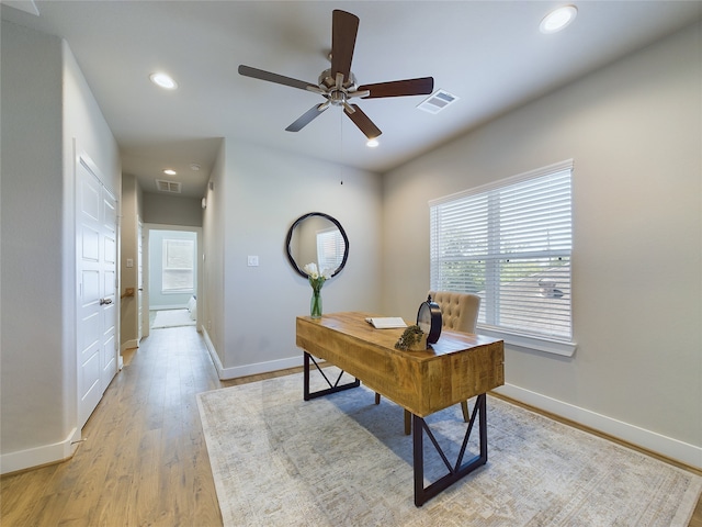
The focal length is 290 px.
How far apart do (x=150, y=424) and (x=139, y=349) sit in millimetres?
2683

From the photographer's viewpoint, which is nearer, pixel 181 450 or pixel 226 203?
pixel 181 450

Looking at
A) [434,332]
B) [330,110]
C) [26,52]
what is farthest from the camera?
[330,110]

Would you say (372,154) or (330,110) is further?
(372,154)

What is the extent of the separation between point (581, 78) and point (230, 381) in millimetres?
4138

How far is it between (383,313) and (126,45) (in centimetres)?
379

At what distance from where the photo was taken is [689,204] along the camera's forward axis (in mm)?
1735

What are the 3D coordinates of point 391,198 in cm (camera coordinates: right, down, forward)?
(59, -96, 423)

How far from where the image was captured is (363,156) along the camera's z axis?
3.72m

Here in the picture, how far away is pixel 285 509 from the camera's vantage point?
1.39 metres

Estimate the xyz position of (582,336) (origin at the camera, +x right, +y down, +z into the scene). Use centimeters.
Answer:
(176, 55, 218)

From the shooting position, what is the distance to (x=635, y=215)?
6.37 feet

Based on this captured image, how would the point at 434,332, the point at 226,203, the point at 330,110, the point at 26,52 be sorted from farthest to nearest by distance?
the point at 226,203 > the point at 330,110 > the point at 26,52 > the point at 434,332

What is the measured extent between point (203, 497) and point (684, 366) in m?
2.86

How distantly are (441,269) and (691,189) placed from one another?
2030 mm

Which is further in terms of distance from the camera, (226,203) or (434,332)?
(226,203)

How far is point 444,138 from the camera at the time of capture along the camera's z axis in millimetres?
3211

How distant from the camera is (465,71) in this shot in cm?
212

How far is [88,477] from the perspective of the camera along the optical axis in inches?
64.6

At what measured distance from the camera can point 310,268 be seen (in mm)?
2418

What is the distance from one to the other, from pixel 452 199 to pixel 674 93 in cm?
173

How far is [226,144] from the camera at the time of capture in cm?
317

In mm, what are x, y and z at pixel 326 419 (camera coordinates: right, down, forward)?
(-191, 1212, 2225)
